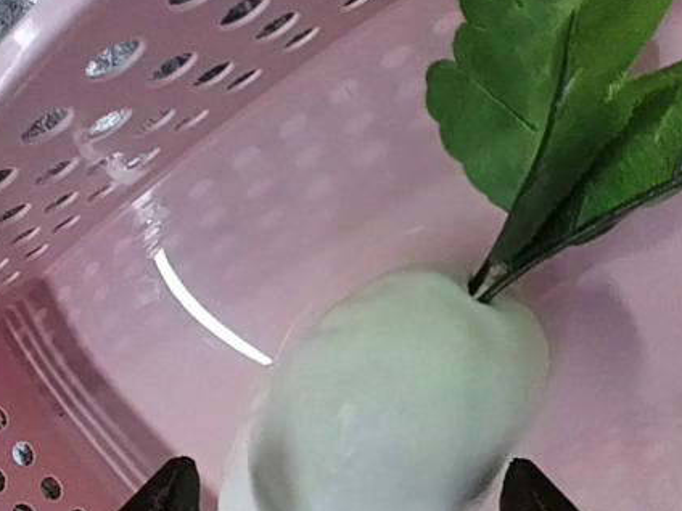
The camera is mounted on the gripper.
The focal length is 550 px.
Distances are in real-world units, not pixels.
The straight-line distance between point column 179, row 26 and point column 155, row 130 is 3.9 centimeters.
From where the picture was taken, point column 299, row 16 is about 9.1 centimeters away.
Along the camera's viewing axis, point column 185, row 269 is 14.6 centimeters out.
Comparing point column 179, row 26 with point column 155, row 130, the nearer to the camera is point column 179, row 26.
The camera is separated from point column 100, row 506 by 16.7 centimeters.
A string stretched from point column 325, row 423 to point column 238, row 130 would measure 7.3 centimeters.
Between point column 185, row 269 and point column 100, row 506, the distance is 9.7 centimeters.
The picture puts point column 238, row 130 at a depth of 13.2 centimeters.
